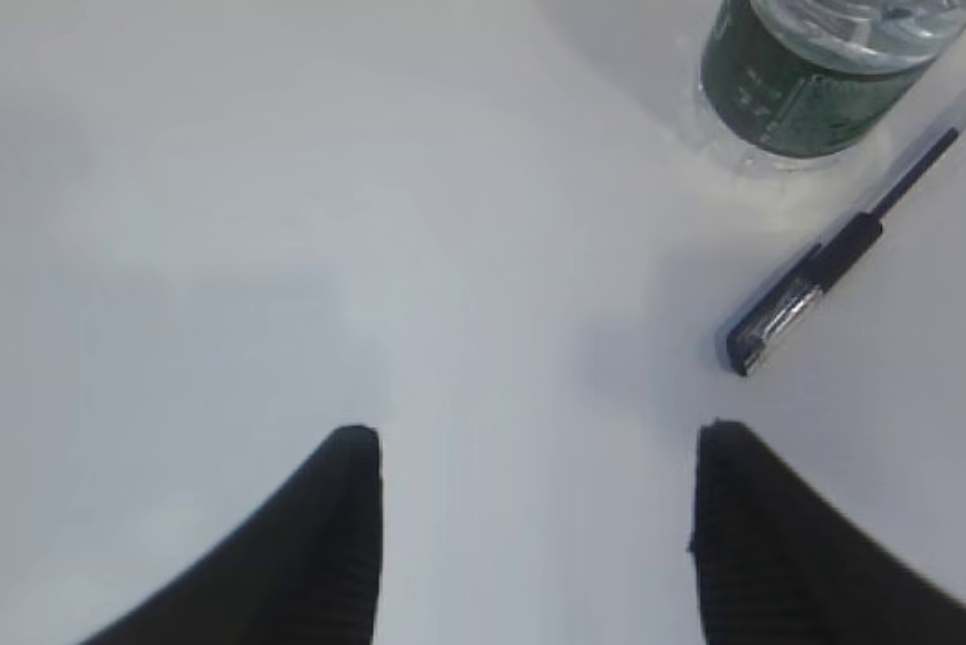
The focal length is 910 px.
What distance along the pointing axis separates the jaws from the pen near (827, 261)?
That'd be 0.17 meters.
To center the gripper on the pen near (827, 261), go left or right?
Easy: right.
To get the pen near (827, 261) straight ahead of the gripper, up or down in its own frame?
Go down.
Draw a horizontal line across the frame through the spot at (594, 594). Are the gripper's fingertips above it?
Yes.
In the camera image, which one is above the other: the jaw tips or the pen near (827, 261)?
In the camera image, the pen near (827, 261) is above the jaw tips.
